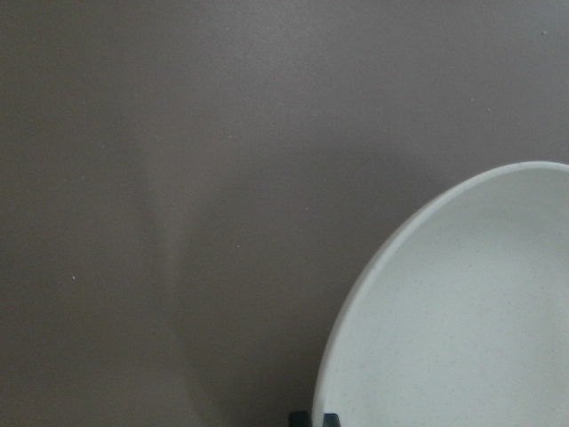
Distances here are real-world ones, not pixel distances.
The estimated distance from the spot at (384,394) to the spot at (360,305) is 45 mm.
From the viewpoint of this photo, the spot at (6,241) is 190 mm away.
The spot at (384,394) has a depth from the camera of 186 mm.
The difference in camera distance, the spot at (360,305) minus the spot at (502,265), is -29 mm.
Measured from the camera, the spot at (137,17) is 222 mm away.
